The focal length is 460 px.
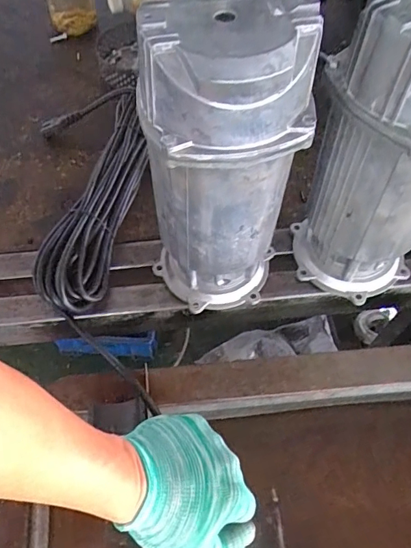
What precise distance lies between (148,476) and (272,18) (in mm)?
341

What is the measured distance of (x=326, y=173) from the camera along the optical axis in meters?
0.431

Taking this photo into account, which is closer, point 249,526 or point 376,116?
point 376,116

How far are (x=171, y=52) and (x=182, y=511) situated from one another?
326 millimetres

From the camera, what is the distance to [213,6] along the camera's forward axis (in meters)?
0.312

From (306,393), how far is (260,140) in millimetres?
283

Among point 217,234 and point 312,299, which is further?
point 312,299

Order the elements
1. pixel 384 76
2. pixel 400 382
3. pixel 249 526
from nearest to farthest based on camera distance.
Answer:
1. pixel 384 76
2. pixel 249 526
3. pixel 400 382

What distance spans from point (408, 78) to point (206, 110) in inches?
5.41

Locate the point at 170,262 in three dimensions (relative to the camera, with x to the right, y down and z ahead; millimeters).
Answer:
(-41, -13, 539)

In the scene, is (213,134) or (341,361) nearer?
(213,134)

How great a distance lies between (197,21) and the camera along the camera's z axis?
0.301 m

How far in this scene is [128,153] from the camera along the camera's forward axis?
1.959ft

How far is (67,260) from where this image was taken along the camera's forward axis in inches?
19.30

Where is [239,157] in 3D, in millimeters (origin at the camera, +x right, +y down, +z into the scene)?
(24, -82, 326)

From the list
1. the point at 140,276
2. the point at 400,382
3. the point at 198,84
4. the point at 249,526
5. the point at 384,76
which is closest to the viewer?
the point at 198,84

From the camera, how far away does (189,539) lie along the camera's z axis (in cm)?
34.9

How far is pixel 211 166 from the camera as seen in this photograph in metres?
0.331

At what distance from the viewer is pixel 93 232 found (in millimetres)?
525

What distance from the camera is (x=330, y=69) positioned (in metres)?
0.375

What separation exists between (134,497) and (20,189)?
0.454 meters

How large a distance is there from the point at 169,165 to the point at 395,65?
0.166 metres

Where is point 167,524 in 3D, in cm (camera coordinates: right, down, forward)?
(-2.9, 19.1, 34.6)
